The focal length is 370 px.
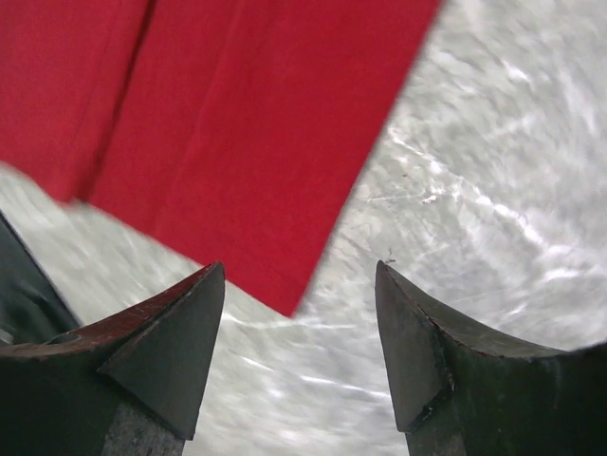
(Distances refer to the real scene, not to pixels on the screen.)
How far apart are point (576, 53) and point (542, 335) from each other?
16.8 cm

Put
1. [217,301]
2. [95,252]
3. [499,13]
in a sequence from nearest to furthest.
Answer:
[217,301]
[499,13]
[95,252]

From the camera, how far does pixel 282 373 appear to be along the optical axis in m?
0.276

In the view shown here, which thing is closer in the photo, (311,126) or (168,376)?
(168,376)

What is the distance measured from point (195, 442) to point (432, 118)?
0.305 meters

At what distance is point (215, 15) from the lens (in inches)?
8.91

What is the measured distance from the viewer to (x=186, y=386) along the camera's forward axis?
4.18 inches

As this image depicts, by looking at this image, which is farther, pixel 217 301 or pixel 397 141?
pixel 397 141

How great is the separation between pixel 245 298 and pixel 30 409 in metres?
0.216

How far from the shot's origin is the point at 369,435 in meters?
0.275

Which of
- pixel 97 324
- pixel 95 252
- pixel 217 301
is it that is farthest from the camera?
pixel 95 252

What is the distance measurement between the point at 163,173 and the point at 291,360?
0.525ft

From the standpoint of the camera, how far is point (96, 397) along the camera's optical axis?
0.063 meters

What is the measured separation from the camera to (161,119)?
0.244 meters

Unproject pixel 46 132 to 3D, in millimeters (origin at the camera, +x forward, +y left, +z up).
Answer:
(262, 187, 66)

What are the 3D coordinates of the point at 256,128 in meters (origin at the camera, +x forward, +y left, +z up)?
(0.237, 0.035, 0.062)

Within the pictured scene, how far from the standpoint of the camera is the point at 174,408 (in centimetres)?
9.7

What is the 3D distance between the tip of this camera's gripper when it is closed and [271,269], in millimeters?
106

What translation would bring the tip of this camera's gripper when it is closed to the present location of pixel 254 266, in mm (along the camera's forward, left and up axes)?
(105, 33, -9)

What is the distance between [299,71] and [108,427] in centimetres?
20.5

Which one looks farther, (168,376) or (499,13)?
(499,13)

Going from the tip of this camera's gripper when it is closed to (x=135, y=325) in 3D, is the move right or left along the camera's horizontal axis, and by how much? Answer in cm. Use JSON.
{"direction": "left", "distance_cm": 3.5}

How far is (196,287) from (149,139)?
16.8 centimetres

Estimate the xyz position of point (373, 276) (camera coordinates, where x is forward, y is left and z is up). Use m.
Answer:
(0.248, -0.041, -0.034)

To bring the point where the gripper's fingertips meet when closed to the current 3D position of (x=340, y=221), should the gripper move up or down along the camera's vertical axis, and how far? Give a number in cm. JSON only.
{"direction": "up", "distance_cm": 2.1}

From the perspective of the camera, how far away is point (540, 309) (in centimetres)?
23.4

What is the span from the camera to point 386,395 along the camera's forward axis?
265 mm
